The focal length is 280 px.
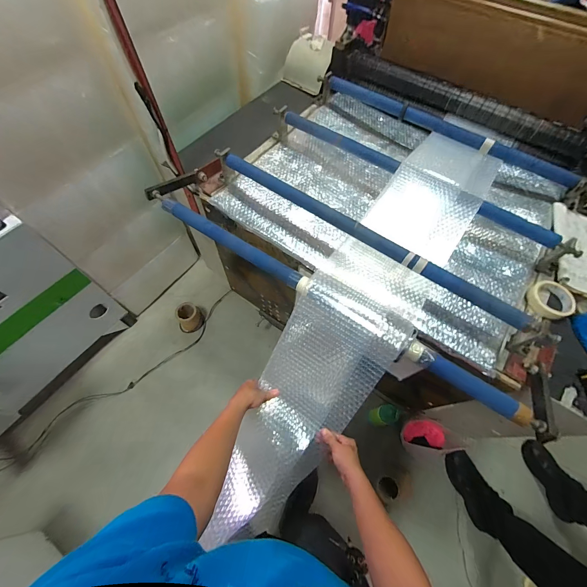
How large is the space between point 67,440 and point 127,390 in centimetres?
27.6

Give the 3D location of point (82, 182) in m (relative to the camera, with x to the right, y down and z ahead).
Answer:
(-0.665, -0.350, 0.886)

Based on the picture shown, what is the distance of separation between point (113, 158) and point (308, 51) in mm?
807

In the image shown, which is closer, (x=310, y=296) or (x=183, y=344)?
(x=310, y=296)

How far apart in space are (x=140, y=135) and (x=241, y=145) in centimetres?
35.2

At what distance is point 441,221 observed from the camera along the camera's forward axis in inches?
27.48

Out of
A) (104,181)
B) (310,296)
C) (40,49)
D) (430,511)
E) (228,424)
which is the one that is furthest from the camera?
(430,511)

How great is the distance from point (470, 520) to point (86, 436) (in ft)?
5.261

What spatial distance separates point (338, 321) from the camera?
576mm

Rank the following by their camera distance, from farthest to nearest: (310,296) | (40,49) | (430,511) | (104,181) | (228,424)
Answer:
(430,511), (104,181), (40,49), (310,296), (228,424)

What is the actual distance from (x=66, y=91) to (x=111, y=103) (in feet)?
0.395

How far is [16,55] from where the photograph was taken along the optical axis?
0.656 m

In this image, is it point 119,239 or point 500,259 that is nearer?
point 500,259

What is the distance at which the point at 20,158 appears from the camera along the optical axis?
77.3 cm

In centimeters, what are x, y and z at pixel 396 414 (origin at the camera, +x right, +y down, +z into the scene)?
(38.4, 44.9, 104.5)

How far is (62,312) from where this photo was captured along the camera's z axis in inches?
42.98

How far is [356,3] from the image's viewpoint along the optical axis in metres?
0.982

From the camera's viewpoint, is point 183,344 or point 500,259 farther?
point 183,344

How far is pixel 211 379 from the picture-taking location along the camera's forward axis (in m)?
1.356

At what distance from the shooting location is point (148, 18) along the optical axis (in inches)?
30.69

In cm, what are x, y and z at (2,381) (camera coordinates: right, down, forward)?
(-107.6, 32.7, 104.1)

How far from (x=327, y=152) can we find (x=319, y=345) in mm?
656

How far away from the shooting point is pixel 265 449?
62.7 centimetres
